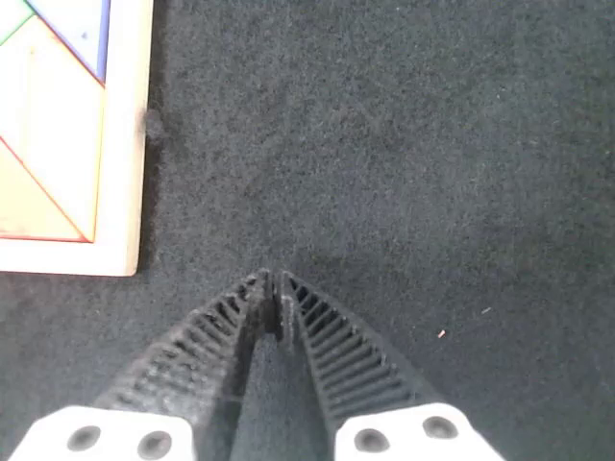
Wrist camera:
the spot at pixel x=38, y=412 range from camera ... 14.0 cm
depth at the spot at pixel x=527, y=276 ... 13.2 cm
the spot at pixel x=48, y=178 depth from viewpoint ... 14.4 cm
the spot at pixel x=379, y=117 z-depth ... 13.9 cm
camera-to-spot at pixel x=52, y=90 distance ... 14.6 cm
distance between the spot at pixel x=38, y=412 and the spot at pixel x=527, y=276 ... 15.8 cm
